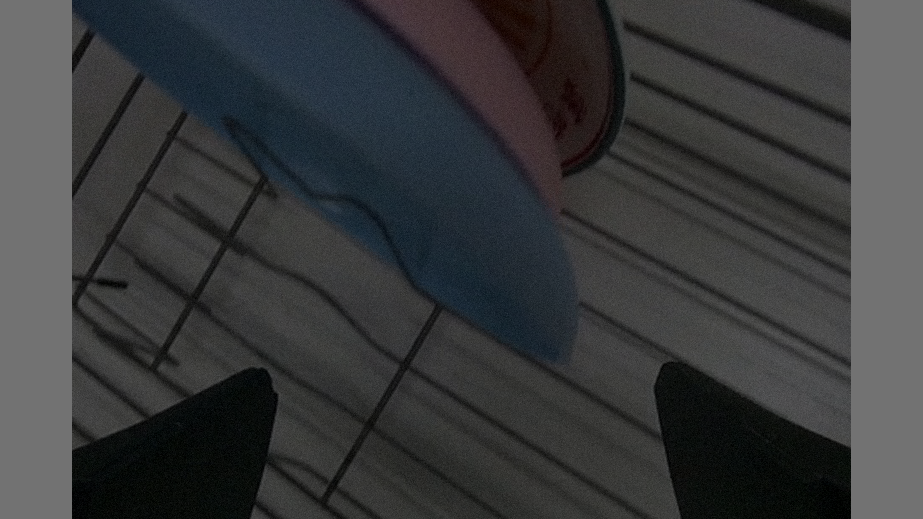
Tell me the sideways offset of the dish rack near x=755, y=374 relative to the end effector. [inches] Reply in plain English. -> Approximately 4.6 inches right.
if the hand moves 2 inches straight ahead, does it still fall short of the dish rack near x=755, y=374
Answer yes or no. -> Yes.
